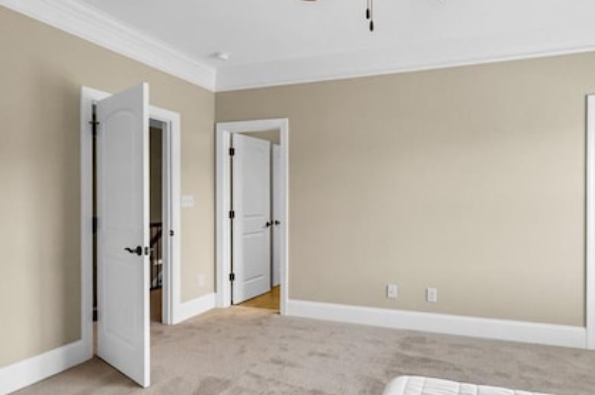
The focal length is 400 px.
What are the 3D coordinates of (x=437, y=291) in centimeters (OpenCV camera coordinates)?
(132, 89, 364)

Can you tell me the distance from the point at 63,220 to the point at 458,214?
3210 millimetres

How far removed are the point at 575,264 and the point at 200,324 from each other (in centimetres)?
347

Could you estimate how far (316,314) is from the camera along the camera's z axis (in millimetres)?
4150

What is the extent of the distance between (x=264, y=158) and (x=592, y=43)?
376 centimetres

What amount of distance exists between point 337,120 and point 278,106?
697 millimetres

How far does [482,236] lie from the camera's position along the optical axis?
11.4 feet

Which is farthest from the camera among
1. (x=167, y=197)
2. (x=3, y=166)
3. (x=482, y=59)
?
(x=167, y=197)

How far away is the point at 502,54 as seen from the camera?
3.40 metres

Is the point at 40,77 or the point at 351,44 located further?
the point at 351,44

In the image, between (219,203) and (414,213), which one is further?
(219,203)

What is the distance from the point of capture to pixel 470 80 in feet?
11.7

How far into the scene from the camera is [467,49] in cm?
352

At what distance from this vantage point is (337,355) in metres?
3.16

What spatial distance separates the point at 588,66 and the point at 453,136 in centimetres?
121

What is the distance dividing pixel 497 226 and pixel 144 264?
9.35 feet

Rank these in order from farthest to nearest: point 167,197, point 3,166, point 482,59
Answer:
point 167,197
point 482,59
point 3,166

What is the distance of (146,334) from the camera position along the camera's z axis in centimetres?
275

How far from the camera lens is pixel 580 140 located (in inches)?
123

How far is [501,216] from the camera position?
3405 mm

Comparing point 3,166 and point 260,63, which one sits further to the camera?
point 260,63

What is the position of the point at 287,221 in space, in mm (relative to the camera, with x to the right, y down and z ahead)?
(-84, 261, 4339)

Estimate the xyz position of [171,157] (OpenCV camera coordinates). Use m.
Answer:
(-1.21, -0.39, 4.20)
